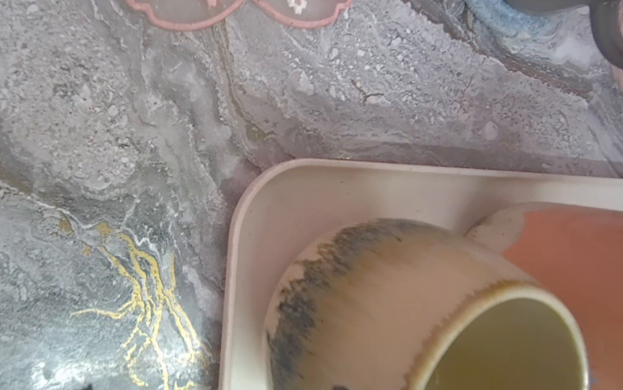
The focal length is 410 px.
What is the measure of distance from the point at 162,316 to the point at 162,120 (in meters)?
0.081

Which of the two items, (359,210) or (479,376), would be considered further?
(359,210)

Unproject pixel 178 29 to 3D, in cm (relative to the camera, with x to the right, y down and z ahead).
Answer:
(-5.5, -6.5, 16.2)

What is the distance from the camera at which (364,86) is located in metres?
0.219

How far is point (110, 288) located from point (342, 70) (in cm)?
14.5

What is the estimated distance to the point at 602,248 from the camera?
8.22 inches

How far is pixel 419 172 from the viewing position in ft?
0.775

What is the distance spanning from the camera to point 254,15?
18.2 centimetres

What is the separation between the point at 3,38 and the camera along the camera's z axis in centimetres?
12.8

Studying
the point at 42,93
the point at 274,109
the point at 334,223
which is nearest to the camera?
the point at 42,93

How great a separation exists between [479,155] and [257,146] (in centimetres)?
14.1

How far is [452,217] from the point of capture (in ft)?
0.843

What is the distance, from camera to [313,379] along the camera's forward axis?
139 millimetres

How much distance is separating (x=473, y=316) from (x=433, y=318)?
11mm

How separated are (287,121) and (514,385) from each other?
0.130 meters

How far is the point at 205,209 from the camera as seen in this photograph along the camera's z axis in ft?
0.591

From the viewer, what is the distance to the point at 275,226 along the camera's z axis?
19.7cm

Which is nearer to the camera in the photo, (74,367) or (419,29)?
(74,367)

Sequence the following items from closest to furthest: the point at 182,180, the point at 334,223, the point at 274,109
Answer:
the point at 182,180 → the point at 274,109 → the point at 334,223

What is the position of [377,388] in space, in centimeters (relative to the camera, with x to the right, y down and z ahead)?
(1.7, 5.0, 12.7)

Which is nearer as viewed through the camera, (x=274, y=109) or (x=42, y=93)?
(x=42, y=93)

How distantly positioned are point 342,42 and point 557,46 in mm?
156

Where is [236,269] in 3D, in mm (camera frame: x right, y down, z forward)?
(-33, 30, 178)
